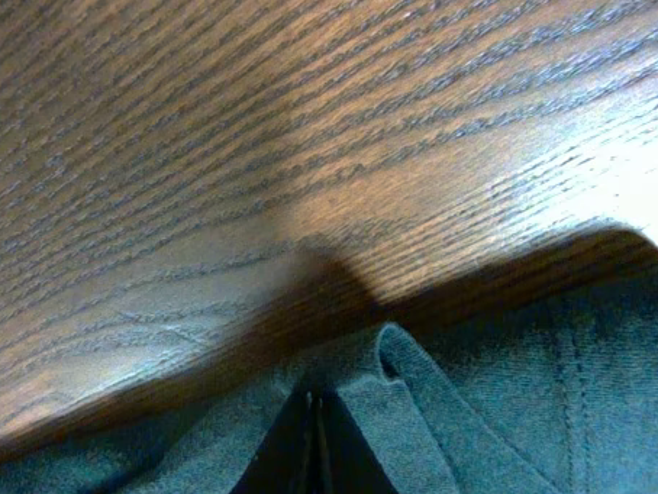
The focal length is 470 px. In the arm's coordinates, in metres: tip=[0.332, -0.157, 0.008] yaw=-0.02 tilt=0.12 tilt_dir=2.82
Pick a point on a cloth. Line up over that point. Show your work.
Cloth: at (557, 404)
Where the gripper would land: (316, 393)
Offset right in the image ~ 0.047 m
Offset up in the image ~ 0.006 m (as if seen from straight overhead; perspective puts the point's pixel below the landing spot)
Image right, in the arm's axes = (cos(yaw), sin(yaw)) = (cos(-0.02), sin(-0.02)) = (1.000, -0.020)
Image up, in the arm's axes = (-sin(yaw), cos(yaw)) = (0.020, 1.000)
Move = offset right * image right + offset up * image up = 0.047 * (1.000, -0.020) + 0.006 * (0.020, 1.000) = (0.047, 0.005) m
Target = tip + move = (0.332, -0.157) + (0.047, 0.005) = (0.379, -0.152) m
Length of the move = sqrt(0.047**2 + 0.005**2) = 0.047 m
Lined up already (within 0.02 m)? 0.047 >= 0.02, so no
